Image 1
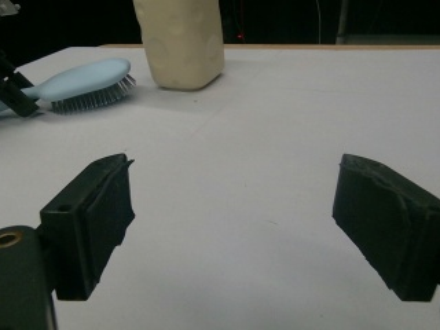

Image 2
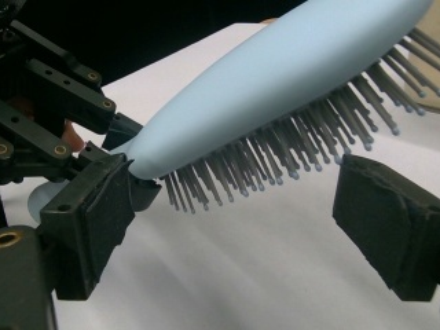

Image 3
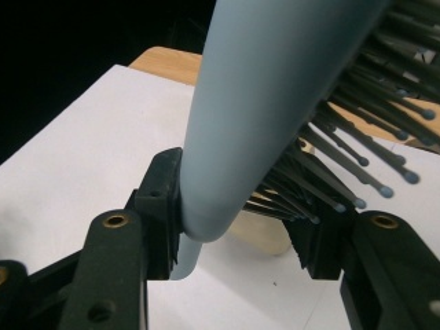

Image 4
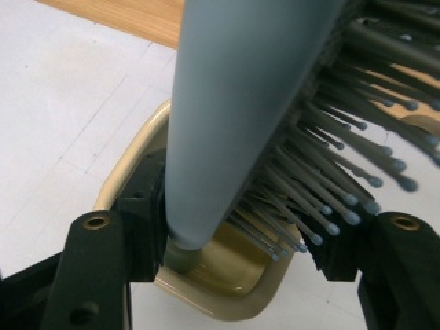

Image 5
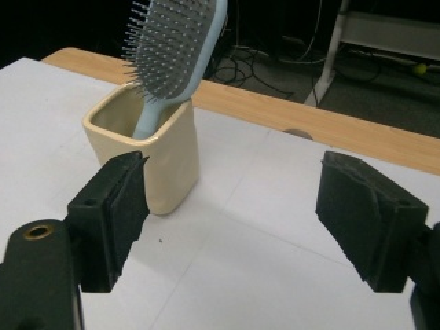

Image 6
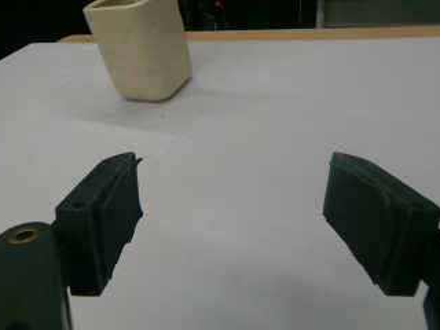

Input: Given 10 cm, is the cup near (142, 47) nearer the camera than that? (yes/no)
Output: No.
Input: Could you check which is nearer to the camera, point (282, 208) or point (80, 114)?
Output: point (282, 208)
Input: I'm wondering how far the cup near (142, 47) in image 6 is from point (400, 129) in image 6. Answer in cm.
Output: 25.1
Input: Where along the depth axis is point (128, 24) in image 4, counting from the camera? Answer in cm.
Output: 35.3
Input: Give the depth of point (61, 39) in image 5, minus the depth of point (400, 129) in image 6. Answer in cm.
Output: 103.2
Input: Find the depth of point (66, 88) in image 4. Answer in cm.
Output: 29.2
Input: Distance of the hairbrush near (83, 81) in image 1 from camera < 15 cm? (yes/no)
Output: No.
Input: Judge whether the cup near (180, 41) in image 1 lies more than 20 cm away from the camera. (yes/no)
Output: Yes.
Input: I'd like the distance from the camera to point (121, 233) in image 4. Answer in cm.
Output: 6.7
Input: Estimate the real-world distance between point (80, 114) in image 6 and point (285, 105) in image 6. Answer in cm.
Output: 24.3
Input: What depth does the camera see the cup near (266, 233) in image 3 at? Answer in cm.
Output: 25.0
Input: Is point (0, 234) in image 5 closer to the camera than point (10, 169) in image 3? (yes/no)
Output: Yes.
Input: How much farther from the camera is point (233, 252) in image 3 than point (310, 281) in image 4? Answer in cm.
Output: 10.4
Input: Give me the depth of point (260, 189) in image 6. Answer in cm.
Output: 22.7
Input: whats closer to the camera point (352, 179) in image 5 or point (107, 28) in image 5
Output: point (352, 179) in image 5
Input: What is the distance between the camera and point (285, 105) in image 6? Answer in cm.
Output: 30.6
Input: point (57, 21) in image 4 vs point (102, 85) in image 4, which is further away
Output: point (57, 21) in image 4
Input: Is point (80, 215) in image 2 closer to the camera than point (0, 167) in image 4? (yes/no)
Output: Yes.
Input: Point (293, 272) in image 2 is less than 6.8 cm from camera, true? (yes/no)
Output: No.
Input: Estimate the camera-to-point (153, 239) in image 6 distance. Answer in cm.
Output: 20.7
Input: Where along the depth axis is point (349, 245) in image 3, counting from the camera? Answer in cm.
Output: 7.6
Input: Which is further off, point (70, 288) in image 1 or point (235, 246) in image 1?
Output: point (235, 246) in image 1
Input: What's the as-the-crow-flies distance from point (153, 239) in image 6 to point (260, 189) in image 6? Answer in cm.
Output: 8.7
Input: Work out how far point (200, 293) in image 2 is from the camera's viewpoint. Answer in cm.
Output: 16.4
